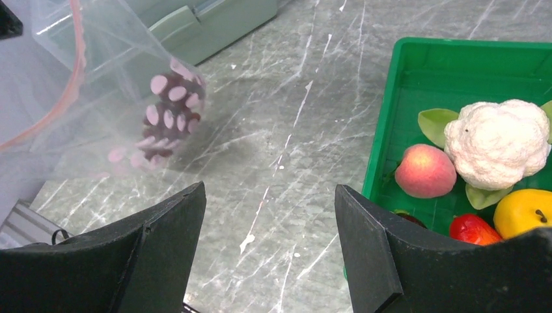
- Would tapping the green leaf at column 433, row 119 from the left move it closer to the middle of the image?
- no
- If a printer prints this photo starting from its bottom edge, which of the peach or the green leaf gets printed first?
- the peach
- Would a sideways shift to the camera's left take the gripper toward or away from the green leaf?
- away from
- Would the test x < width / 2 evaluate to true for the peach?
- no
